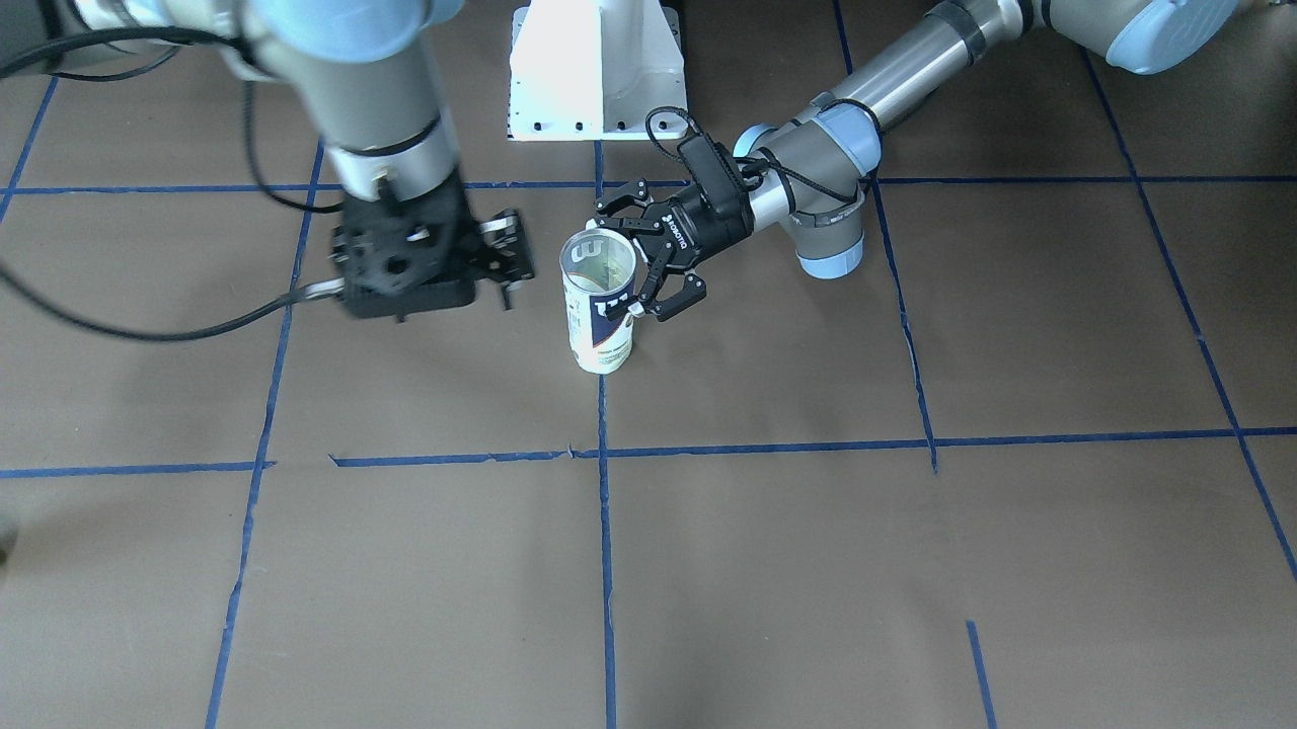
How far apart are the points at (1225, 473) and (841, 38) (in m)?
0.821
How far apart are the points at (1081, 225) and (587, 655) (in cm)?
89.9
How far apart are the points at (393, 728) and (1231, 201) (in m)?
1.321
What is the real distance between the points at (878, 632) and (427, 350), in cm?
62.6
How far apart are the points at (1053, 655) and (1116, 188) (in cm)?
68.9
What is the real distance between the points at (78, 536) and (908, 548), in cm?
93.0
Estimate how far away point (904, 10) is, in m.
1.176
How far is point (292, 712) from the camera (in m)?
0.711
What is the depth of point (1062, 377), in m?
0.907
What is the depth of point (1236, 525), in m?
0.835
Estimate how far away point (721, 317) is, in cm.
92.0
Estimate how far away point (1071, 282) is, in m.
0.968
